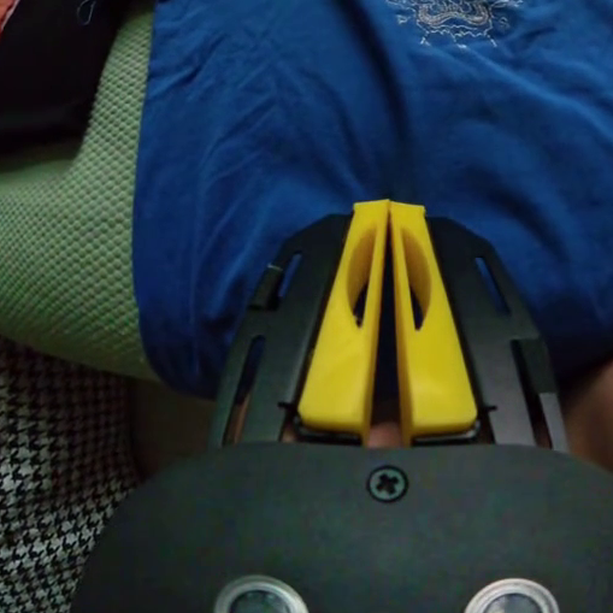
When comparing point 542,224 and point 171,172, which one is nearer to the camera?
point 542,224

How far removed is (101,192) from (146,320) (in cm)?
9.5

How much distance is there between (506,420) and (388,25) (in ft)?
0.69

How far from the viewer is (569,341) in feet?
0.45

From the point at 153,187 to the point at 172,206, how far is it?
21 millimetres

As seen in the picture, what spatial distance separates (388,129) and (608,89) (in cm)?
14.5

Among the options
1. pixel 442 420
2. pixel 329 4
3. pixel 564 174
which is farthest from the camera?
pixel 329 4

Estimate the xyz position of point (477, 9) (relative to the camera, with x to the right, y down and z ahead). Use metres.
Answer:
(0.099, -0.186, 0.137)

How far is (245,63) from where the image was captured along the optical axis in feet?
0.57

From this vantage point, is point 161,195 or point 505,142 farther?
point 161,195

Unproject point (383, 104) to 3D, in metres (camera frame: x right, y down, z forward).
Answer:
(0.037, -0.105, 0.152)

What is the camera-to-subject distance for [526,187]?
0.436ft

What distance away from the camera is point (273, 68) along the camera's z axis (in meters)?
0.17

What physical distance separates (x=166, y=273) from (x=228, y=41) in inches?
6.03

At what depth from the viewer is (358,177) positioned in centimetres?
15.6

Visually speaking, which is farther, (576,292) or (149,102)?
(149,102)

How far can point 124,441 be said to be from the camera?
0.69 meters

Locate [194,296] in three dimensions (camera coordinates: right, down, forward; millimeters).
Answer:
(-62, -4, 185)

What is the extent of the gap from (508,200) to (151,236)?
7.86 inches

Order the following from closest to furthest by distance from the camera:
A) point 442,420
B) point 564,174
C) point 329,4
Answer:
1. point 442,420
2. point 564,174
3. point 329,4

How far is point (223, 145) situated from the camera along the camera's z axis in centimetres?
17.7

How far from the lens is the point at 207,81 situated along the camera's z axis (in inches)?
7.14

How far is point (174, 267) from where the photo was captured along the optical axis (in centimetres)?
18.9
